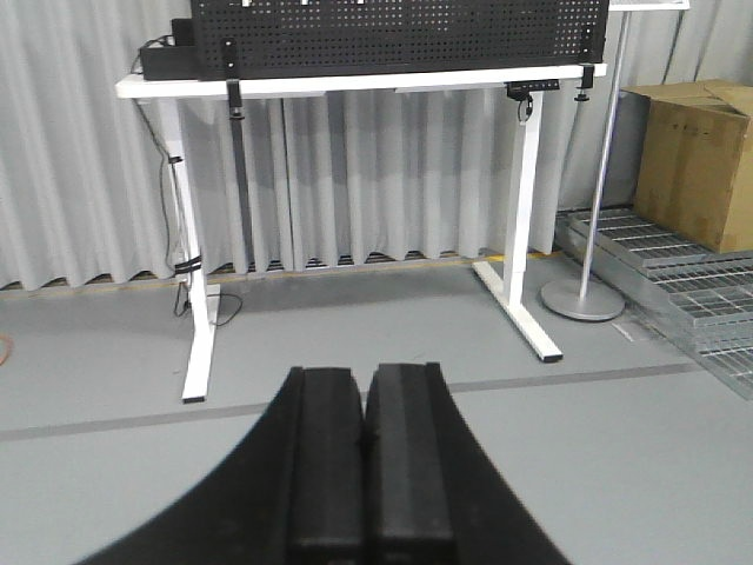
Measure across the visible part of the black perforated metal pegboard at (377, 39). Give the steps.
True span ~ 96.4 cm
Opposite edges: (197, 39), (604, 39)
Span in the image = 604 - 197 = 407 px
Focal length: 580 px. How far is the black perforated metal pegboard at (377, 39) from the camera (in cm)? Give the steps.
Distance from the camera = focal length * true span / span in the image = 580 * 96.4 / 407 = 137.4 cm
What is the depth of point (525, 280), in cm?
222.5
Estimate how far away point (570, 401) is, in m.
1.555
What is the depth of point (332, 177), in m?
2.169
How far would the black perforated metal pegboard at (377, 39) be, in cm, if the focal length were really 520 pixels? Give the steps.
Distance from the camera = focal length * true span / span in the image = 520 * 96.4 / 407 = 123.2 cm
